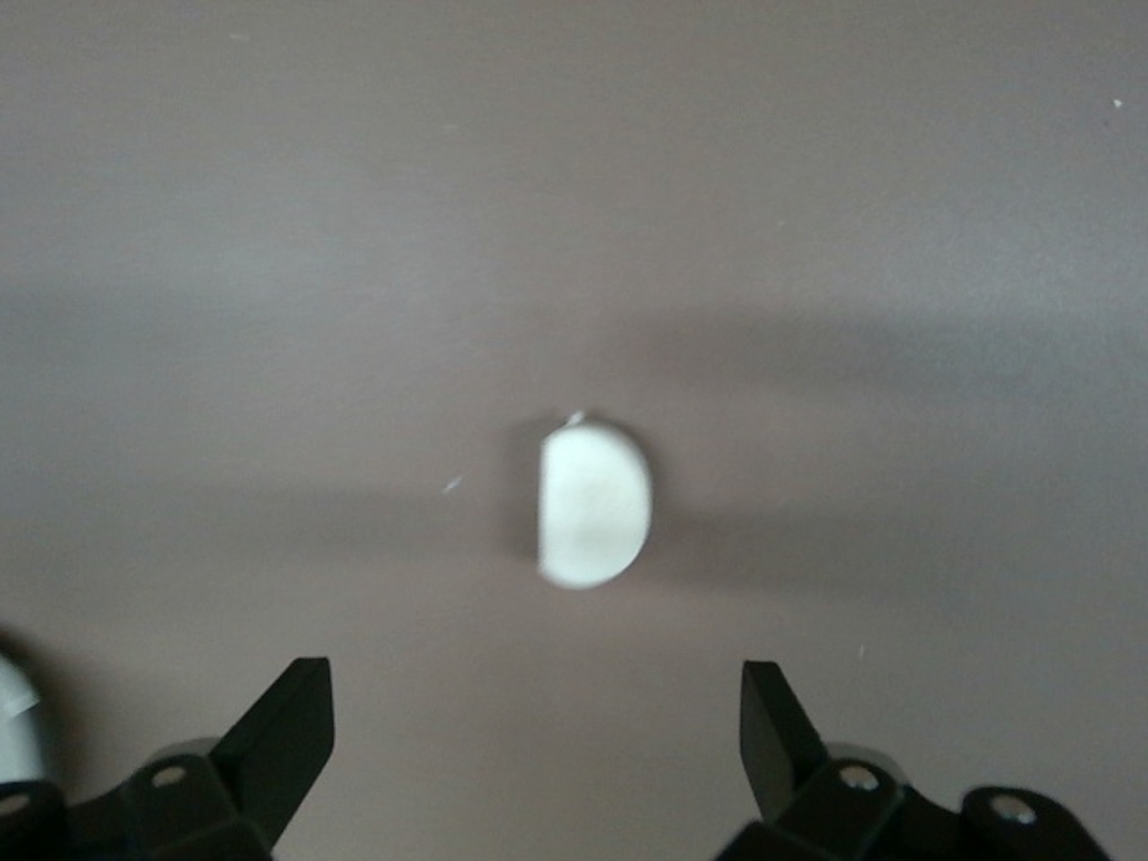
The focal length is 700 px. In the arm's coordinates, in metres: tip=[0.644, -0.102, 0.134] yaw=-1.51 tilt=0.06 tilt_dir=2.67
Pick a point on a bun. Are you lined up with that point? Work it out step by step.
Bun: at (592, 501)
Spot straight below the gripper: (562, 554)
Gap right in the picture ≈ 0.013 m
Gap up in the picture ≈ 0.021 m
Picture right, in the arm's axes = (cos(yaw), sin(yaw)) = (cos(-1.51), sin(-1.51)) = (0.061, -0.998)
Picture up, in the arm's axes = (-sin(yaw), cos(yaw)) = (0.998, 0.061)
Move = gap right * picture right + gap up * picture up = 0.013 * (0.061, -0.998) + 0.021 * (0.998, 0.061) = (0.022, -0.012) m
Goal = tip + move = (0.644, -0.102) + (0.022, -0.012) = (0.666, -0.114) m
Distance to move = sqrt(0.022^2 + (-0.012)^2) = 0.025 m
Lined up (within 0.02 m)? 0.025 >= 0.02, so no
